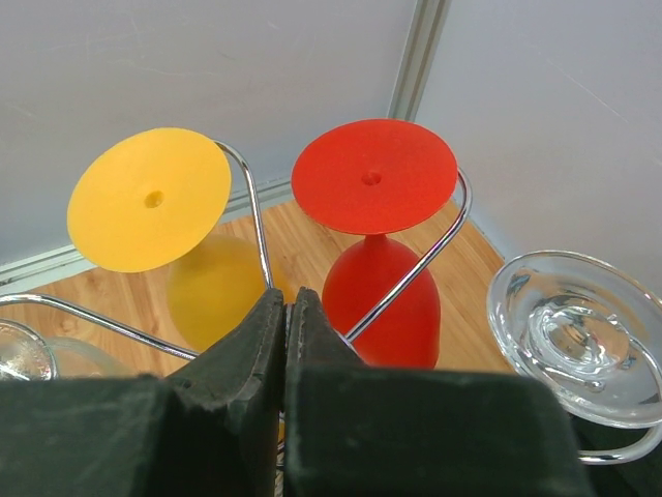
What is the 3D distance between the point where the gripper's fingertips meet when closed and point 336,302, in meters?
0.10

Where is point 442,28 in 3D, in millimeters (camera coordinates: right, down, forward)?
(147, -293, 597)

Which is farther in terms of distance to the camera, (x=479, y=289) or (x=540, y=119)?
(x=479, y=289)

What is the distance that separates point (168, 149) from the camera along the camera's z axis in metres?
0.20

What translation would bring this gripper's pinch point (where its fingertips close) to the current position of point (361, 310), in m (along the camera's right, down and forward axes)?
(0.032, 0.015, 0.087)

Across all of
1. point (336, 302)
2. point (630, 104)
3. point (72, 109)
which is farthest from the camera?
point (72, 109)

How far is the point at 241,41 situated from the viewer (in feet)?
1.65

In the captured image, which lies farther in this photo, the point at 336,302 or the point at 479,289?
the point at 479,289

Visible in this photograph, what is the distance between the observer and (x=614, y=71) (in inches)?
16.63

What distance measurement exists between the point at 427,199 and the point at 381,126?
0.05 meters

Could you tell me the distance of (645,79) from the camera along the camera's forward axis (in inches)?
15.82

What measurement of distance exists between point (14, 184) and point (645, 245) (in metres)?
0.69

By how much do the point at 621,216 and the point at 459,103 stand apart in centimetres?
25.4

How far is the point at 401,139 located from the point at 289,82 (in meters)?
0.41

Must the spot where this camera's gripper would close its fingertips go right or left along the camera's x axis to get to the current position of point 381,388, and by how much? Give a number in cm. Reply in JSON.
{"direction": "right", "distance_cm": 2.0}

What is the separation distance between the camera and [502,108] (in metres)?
0.55

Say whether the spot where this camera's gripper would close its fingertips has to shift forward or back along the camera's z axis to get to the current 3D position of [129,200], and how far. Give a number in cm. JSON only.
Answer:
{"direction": "forward", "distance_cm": 4.2}

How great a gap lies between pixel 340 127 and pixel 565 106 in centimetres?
36.0

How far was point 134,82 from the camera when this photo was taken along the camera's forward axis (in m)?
0.48

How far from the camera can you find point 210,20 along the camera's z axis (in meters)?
0.47

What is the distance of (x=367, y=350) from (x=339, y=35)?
456mm

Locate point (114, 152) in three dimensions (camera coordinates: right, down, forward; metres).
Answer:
(-0.102, -0.045, 0.201)

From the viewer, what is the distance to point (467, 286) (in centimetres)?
58.8

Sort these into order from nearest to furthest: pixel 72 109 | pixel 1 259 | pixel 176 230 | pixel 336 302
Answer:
1. pixel 176 230
2. pixel 336 302
3. pixel 72 109
4. pixel 1 259

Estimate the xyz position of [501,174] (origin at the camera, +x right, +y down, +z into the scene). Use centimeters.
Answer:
(21.9, -9.6, 59.0)

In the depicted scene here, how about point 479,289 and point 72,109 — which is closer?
point 72,109

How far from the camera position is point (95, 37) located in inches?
16.74
